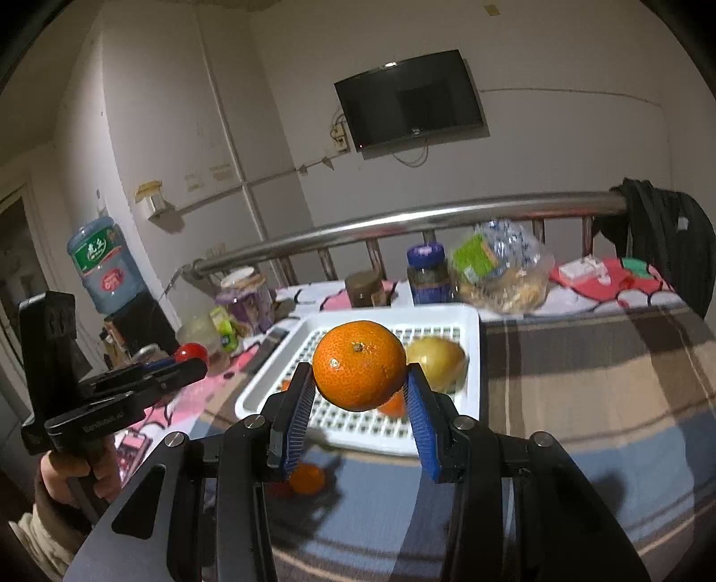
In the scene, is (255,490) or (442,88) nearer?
(255,490)

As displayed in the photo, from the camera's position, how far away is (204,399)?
425 millimetres

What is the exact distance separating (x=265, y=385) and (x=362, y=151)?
5.068ft

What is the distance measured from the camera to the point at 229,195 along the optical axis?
123.4 centimetres

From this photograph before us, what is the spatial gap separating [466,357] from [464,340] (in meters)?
0.045

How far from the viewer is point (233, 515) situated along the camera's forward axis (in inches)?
1.63

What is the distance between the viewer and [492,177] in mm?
1322

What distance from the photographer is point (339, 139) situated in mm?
1492

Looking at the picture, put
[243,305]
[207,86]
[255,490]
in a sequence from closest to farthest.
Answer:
[255,490] < [243,305] < [207,86]

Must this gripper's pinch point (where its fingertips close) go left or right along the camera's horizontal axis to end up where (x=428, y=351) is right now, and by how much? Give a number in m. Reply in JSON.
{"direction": "right", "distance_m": 0.077}

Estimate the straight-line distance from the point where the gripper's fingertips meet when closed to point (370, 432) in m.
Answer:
0.196

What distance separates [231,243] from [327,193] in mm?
789

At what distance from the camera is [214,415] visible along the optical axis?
37.3 cm

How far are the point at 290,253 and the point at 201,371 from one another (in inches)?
24.10

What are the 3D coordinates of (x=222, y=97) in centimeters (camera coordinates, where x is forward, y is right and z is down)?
(109.7, -74.6, -112.6)

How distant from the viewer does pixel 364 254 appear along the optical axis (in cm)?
189.3

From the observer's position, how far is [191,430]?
35.2 cm

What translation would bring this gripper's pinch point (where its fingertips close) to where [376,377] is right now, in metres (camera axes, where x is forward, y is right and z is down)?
(-0.028, 0.007, -0.007)

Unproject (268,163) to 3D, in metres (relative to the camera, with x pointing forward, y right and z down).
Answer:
(1.480, -0.536, -0.828)

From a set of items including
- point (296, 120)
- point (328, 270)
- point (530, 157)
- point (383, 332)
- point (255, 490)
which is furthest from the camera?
point (296, 120)

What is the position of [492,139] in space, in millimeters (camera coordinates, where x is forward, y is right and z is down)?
(1206, 760, -888)

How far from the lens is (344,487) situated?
24.1cm

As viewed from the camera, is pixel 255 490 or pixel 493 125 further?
pixel 493 125

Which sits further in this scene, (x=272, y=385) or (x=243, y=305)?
(x=243, y=305)

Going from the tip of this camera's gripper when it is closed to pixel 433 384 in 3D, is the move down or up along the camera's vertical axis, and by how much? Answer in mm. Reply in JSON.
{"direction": "down", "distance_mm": 56}

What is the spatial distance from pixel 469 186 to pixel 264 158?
1230 millimetres

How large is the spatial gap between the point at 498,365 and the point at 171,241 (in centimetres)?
119.0
